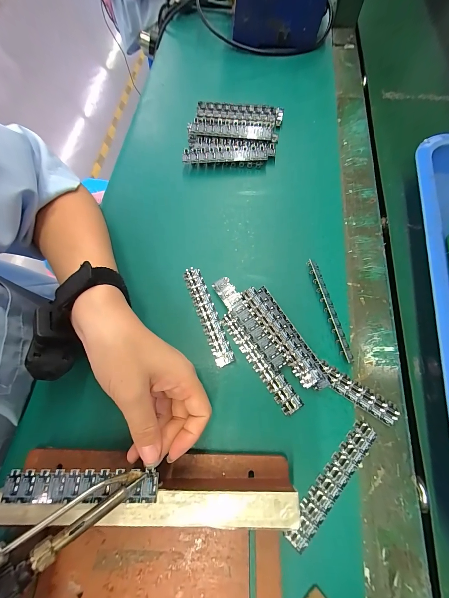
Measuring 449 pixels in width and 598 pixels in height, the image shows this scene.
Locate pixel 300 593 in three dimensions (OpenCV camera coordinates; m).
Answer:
(0.055, 0.211, 0.178)

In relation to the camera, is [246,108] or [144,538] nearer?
[144,538]

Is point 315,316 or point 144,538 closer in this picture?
point 144,538

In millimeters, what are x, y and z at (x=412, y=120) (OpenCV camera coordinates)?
(274, -261, 362)

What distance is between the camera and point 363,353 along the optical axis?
0.794ft

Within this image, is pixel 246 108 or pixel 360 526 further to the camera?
pixel 246 108

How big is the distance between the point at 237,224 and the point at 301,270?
0.094 meters

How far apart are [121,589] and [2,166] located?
325mm

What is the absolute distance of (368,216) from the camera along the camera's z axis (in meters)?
0.301

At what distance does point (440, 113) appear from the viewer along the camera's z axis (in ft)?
1.208

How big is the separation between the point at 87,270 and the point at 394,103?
1.653ft

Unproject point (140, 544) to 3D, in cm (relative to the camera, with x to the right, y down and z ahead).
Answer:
(-6.4, 18.7, 18.9)

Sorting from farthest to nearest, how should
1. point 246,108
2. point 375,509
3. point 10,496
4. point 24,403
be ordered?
point 246,108 > point 24,403 > point 375,509 > point 10,496

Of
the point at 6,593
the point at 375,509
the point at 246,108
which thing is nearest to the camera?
the point at 6,593

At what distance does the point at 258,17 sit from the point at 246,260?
0.400 metres

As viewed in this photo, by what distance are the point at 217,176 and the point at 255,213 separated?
8.5 centimetres

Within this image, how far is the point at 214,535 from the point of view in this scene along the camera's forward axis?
189 millimetres

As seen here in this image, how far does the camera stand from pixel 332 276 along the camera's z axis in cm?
27.1

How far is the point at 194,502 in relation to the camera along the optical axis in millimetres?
171

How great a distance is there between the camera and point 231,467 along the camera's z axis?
0.664ft

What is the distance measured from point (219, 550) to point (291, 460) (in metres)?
0.083

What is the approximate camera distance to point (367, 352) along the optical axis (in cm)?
24.2

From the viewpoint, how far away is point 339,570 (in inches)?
7.23
